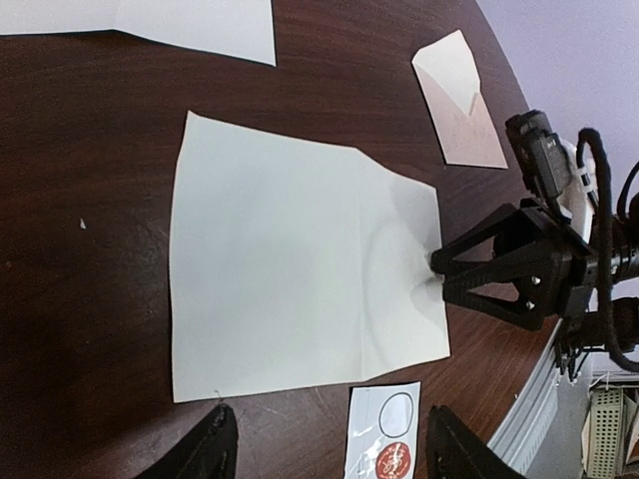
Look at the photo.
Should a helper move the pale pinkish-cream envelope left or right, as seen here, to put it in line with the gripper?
Left
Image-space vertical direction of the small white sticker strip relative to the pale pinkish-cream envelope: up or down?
Down
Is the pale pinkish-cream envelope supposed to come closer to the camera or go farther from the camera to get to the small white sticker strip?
Closer
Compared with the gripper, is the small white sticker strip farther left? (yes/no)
No
